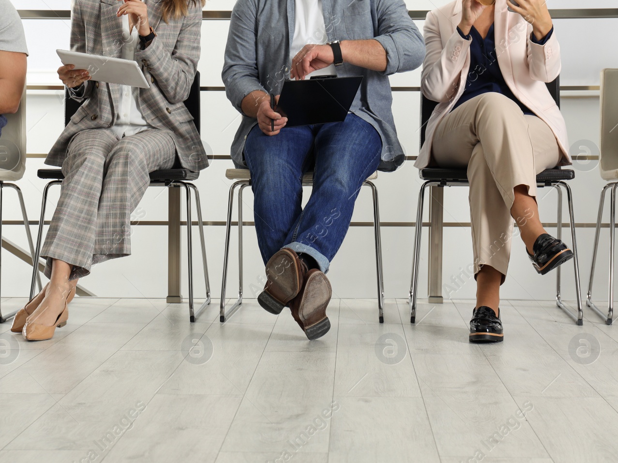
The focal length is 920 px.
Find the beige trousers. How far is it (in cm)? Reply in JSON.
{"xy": [495, 166], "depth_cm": 259.6}
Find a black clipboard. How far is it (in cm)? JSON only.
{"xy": [317, 100], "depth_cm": 260.5}
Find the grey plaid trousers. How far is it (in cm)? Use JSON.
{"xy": [103, 195], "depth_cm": 268.9}
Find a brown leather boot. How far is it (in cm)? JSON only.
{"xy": [313, 305], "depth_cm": 249.0}
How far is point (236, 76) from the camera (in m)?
2.909
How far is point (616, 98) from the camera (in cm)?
321.7
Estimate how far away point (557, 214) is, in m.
3.385
